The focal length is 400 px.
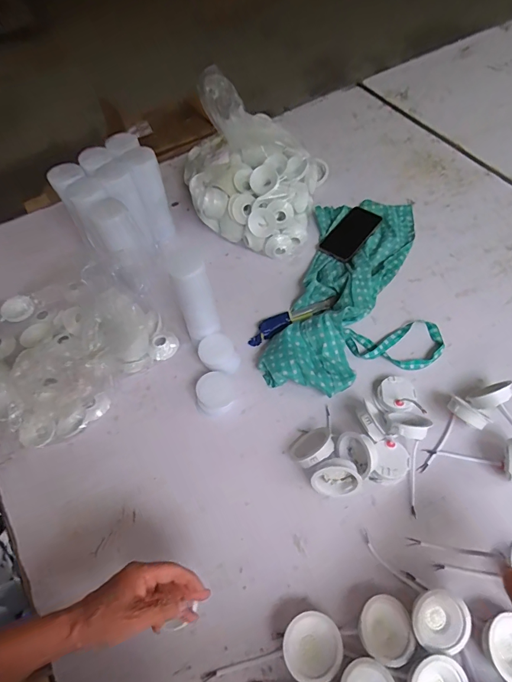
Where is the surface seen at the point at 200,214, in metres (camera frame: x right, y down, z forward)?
(-0.116, -0.271, 0.887)

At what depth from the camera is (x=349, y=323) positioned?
2.449ft

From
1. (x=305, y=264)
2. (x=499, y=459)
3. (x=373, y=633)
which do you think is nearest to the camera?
(x=373, y=633)

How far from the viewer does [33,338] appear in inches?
30.55

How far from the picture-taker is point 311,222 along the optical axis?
901 millimetres

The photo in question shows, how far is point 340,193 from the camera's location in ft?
3.251

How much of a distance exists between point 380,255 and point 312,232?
15.9 cm

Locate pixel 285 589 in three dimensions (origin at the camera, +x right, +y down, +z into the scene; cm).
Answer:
(4.1, 33.9, 52.9)

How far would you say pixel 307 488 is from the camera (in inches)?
23.52

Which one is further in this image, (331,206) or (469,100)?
(469,100)

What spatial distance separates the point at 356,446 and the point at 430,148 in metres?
0.872

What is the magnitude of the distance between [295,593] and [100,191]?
740 millimetres

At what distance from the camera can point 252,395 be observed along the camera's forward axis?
0.691 metres

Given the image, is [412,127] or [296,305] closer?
[296,305]

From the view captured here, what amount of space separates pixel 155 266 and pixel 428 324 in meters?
0.522

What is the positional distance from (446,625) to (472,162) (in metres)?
1.036

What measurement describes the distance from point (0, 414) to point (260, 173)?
2.169 ft

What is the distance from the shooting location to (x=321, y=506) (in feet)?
1.907

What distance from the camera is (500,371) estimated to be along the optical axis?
69.0 centimetres

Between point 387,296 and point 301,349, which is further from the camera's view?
point 387,296

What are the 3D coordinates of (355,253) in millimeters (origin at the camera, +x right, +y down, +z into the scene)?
(215, -187, 860)

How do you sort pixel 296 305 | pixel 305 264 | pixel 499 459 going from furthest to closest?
pixel 305 264
pixel 296 305
pixel 499 459

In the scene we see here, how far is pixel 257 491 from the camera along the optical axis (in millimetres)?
604
